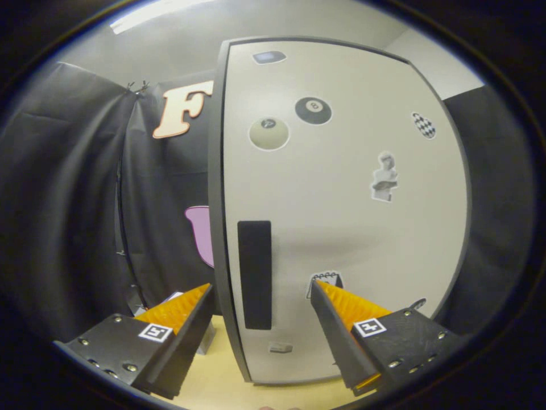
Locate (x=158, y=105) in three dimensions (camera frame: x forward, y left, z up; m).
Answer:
(0.716, 0.597, 0.621)

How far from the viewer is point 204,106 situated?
0.728 meters

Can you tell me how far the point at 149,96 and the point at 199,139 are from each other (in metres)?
0.543

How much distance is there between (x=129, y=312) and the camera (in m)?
0.622

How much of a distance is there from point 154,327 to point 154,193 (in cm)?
86.3

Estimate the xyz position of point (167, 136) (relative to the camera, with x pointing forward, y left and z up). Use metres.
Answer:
(0.729, 0.494, 0.382)

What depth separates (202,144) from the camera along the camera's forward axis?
73.9cm

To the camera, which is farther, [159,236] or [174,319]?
[159,236]

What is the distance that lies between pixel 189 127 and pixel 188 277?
0.815 m

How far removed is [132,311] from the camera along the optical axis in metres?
0.641

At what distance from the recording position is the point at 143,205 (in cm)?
74.4

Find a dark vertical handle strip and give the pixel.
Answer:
(255,273)

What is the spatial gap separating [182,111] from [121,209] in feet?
2.087

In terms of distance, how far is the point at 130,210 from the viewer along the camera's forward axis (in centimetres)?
72.4

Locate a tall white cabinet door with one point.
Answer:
[350,228]

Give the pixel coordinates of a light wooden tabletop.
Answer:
(219, 382)

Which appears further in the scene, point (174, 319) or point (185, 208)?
point (185, 208)

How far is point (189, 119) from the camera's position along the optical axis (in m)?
0.731

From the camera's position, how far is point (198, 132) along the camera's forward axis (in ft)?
2.415
